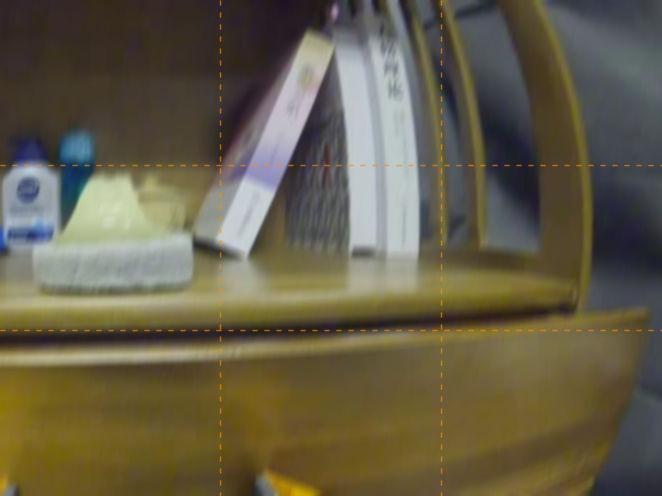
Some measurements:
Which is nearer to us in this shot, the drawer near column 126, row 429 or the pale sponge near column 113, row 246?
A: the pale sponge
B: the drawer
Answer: B: the drawer
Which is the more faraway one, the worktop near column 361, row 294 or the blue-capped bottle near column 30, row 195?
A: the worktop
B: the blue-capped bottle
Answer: B: the blue-capped bottle
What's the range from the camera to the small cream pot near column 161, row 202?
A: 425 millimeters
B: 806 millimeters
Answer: A: 425 millimeters
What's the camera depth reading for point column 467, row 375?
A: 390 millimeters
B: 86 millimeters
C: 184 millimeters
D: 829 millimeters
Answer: C: 184 millimeters
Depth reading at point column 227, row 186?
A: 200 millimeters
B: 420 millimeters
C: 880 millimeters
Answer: B: 420 millimeters
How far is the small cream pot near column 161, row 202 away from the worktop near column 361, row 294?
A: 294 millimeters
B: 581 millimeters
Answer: A: 294 millimeters
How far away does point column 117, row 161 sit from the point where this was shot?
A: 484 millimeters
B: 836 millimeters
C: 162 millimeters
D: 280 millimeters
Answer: A: 484 millimeters
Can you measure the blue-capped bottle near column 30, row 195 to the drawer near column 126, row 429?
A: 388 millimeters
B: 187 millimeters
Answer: A: 388 millimeters
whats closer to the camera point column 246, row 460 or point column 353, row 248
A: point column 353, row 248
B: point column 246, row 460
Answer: B: point column 246, row 460
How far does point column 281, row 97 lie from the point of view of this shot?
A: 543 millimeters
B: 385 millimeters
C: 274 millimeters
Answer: B: 385 millimeters
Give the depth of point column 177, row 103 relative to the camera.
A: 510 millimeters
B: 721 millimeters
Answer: A: 510 millimeters
